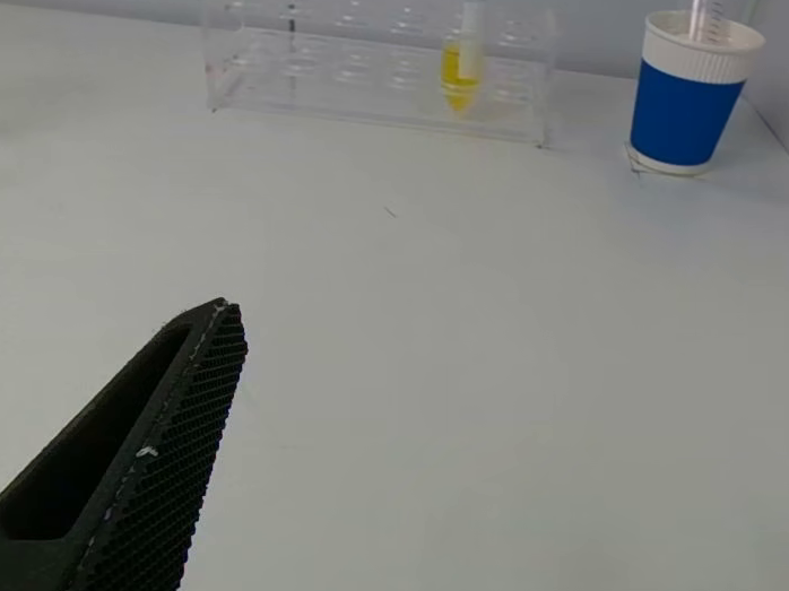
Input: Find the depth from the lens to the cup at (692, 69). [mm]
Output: 459 mm
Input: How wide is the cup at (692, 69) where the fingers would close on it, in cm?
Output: 6.3 cm
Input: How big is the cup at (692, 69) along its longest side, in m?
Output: 0.089 m
